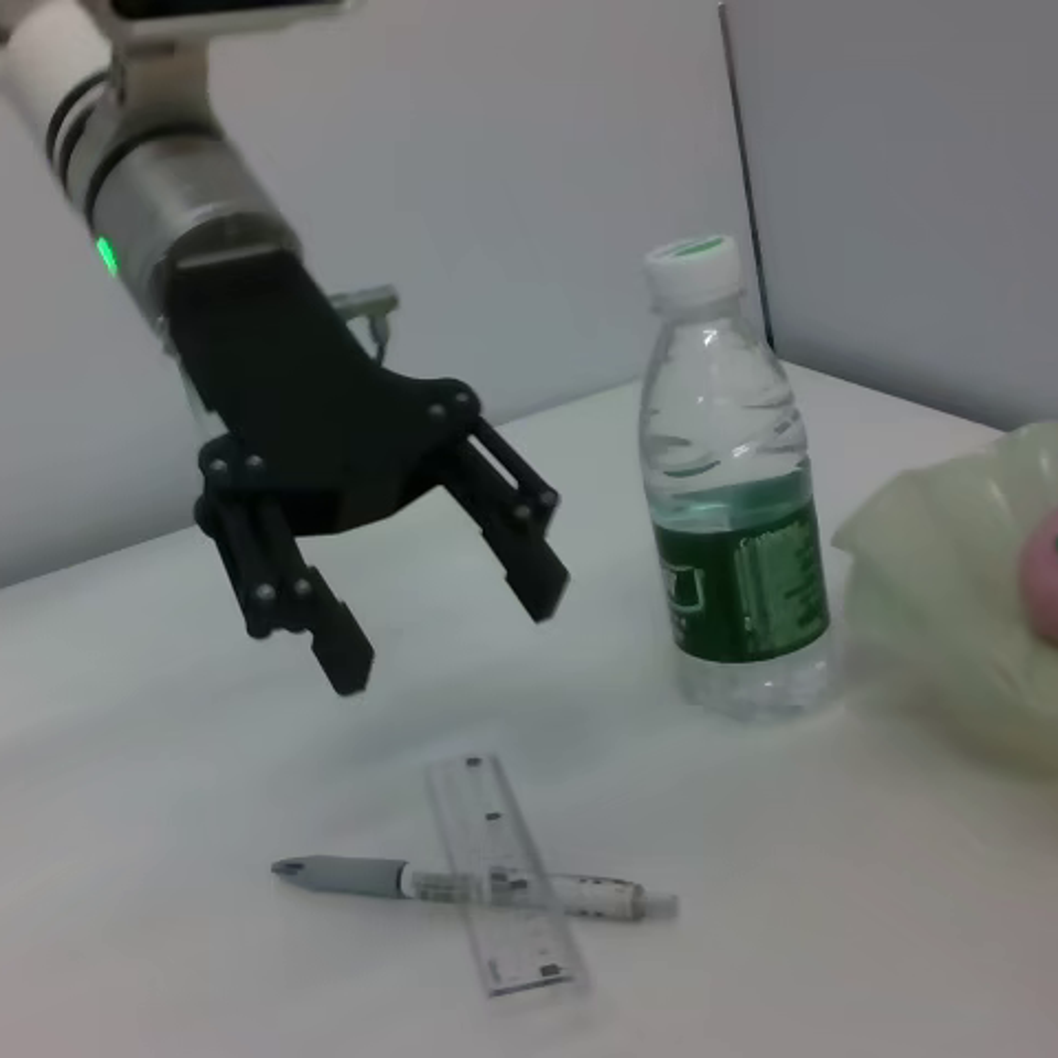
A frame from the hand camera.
- Depth to the ruler, please. Round it. Don't use digits. If it isn't there, say skip.
- forty-four centimetres
